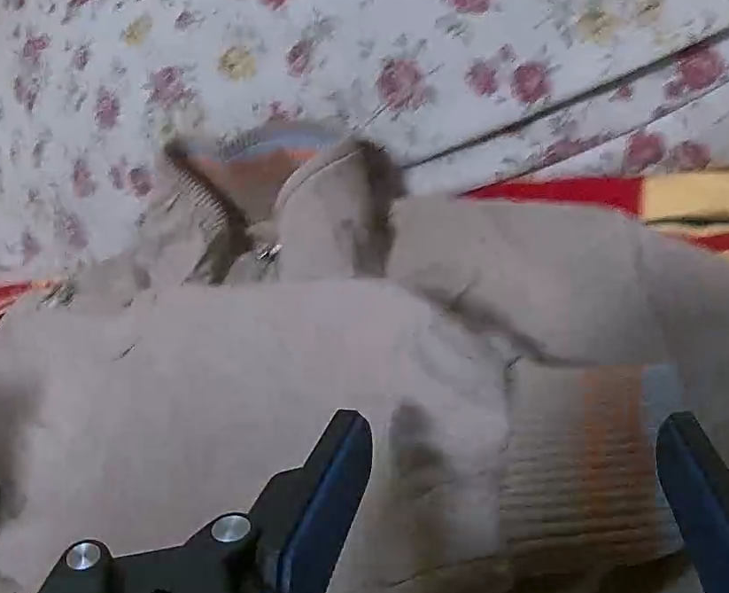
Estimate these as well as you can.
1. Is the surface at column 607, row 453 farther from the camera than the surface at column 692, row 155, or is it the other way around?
the surface at column 692, row 155
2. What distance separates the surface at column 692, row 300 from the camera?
0.169 m
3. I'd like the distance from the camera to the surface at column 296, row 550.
0.079 m
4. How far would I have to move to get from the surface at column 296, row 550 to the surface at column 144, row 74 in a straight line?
0.331 m
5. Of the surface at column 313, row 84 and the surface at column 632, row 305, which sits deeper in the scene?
the surface at column 313, row 84
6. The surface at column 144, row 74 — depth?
0.319 m
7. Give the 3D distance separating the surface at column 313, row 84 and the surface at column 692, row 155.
0.202 m
